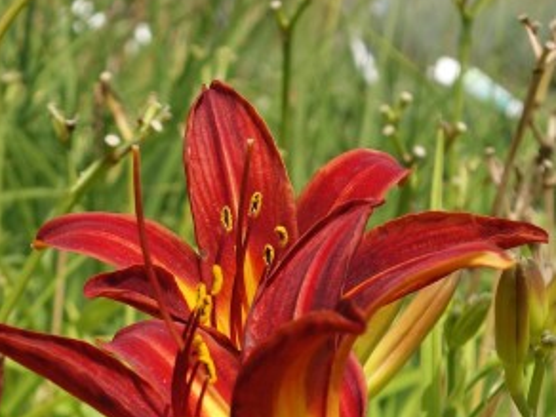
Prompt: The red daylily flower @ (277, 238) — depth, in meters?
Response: ~0.547 m.

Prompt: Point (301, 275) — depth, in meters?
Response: ~0.473 m.

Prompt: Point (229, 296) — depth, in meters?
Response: ~0.540 m.

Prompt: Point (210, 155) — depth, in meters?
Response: ~0.545 m.

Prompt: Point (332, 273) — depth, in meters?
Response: ~0.468 m.

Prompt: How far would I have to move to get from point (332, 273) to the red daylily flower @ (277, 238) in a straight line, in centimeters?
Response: ~8.0 cm.

